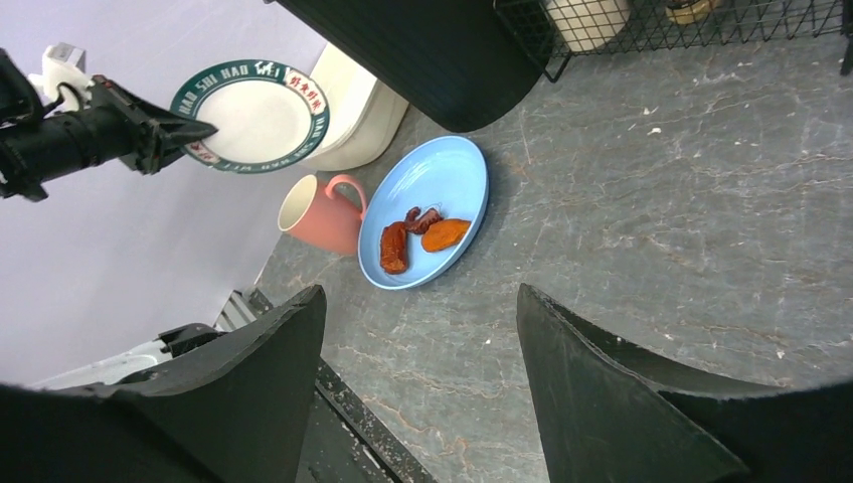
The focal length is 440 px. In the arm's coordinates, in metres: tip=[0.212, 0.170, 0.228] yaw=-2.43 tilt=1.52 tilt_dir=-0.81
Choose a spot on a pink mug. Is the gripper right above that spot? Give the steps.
Pink mug: pixel (321, 218)
Spot straight below the gripper: (644, 415)
Gap right in the picture ≈ -0.291 m
Gap up in the picture ≈ 0.266 m
Picture right, in the arm's axes = (cos(yaw), sin(yaw)) = (cos(-2.43), sin(-2.43)) = (-0.757, -0.653)
Picture up, in the arm's axes = (-sin(yaw), cos(yaw)) = (0.653, -0.757)
Move = gap right · picture right + gap up · picture up = -0.291 · (-0.757, -0.653) + 0.266 · (0.653, -0.757) = (0.394, -0.011) m
New position = tip + move = (0.212, 0.170) + (0.394, -0.011) = (0.606, 0.159) m
Distance to move = √(0.394² + (-0.011)²) = 0.394 m
Lined up (within 0.02 m)? 0.394 ≥ 0.02, so no
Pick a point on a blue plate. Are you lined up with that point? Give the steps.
Blue plate: pixel (437, 180)
Spot straight below the gripper: (644, 415)
Gap right in the picture ≈ -0.161 m
Gap up in the picture ≈ 0.303 m
Picture right, in the arm's axes = (cos(yaw), sin(yaw)) = (cos(-2.43), sin(-2.43)) = (-0.757, -0.653)
Picture up, in the arm's axes = (-sin(yaw), cos(yaw)) = (0.653, -0.757)
Move = gap right · picture right + gap up · picture up = -0.161 · (-0.757, -0.653) + 0.303 · (0.653, -0.757) = (0.320, -0.124) m
New position = tip + move = (0.212, 0.170) + (0.320, -0.124) = (0.532, 0.046) m
Distance to move = √(0.320² + (-0.124)²) = 0.343 m
Lined up (within 0.02 m)? 0.343 ≥ 0.02, so no
